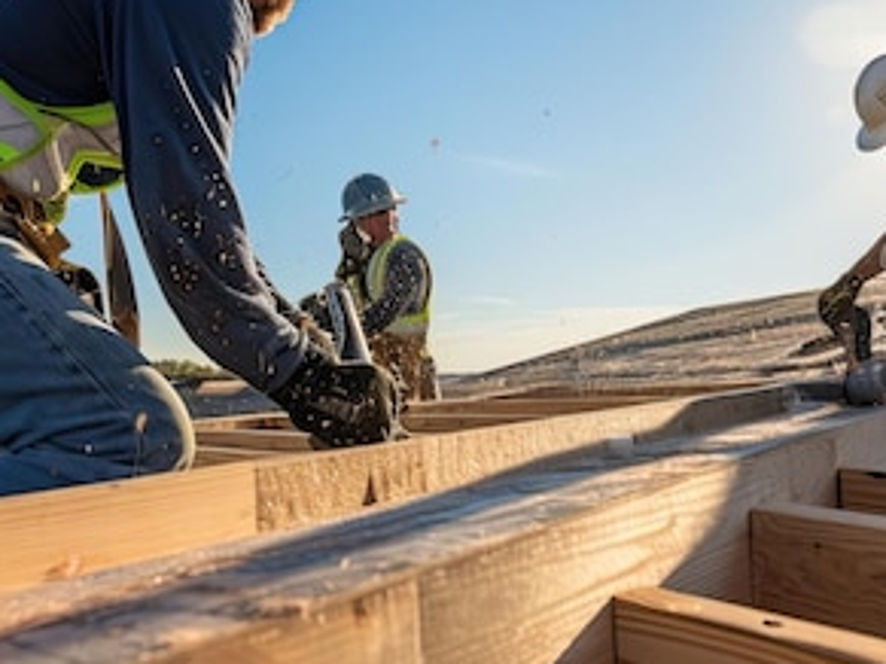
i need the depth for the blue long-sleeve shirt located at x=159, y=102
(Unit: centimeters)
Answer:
Approximately 120.9cm.
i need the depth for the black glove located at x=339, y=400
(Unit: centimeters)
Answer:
Approximately 130.5cm.
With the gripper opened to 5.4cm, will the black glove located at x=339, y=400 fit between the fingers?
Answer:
no
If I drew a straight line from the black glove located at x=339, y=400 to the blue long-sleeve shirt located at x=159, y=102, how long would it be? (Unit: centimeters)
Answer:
I get 42.5cm.
